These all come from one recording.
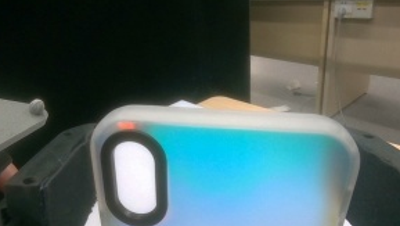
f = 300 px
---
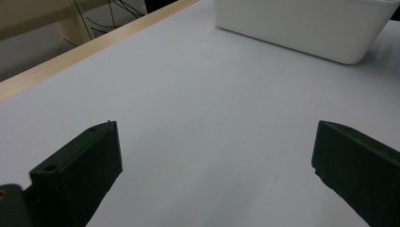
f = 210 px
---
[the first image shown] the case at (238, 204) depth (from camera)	8.0 centimetres
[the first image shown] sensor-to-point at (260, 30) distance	182.6 centimetres
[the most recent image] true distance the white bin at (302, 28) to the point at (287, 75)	7.7 centimetres
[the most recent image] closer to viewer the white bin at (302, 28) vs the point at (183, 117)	the point at (183, 117)
